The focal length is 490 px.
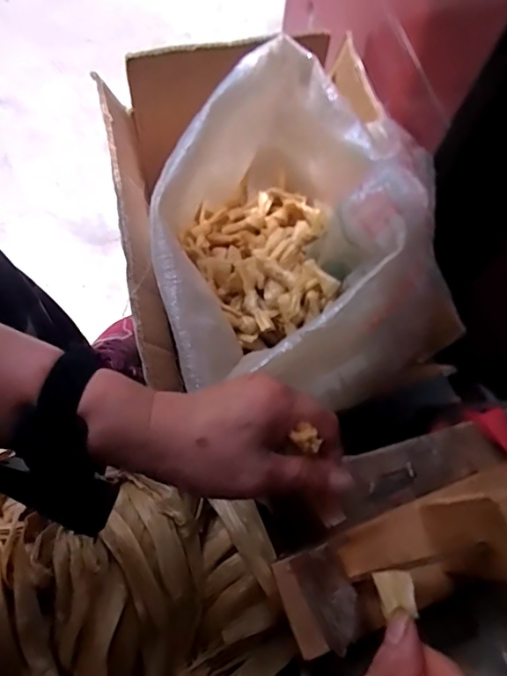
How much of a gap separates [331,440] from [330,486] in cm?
2.6

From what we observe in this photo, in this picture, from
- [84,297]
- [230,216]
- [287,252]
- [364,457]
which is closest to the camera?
[364,457]

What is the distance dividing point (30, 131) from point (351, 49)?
58.6cm

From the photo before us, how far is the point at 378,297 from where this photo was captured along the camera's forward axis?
36.8cm

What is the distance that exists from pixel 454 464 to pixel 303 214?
35.8 centimetres

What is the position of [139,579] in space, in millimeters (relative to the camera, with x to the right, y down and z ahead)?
(-126, 267, 544)

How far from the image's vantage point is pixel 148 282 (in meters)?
0.512

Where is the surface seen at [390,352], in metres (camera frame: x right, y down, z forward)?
(0.126, 0.013, 0.455)

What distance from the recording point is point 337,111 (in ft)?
1.688

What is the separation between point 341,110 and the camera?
1.688ft

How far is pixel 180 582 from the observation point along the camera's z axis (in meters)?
0.548

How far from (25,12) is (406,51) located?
915 mm

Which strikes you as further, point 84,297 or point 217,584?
point 84,297

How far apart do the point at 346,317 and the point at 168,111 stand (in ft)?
1.321

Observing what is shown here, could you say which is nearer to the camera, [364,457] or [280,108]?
[364,457]

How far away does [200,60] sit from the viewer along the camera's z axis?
570 millimetres

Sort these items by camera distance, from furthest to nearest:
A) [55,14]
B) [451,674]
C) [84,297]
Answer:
[55,14], [84,297], [451,674]

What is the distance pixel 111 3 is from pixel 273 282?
2.808 feet

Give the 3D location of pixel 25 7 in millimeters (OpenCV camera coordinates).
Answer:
(-485, -704, 1050)

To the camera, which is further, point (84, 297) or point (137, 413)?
point (84, 297)

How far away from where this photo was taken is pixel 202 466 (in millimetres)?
262

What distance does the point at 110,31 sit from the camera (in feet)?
3.307

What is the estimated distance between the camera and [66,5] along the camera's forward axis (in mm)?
1046
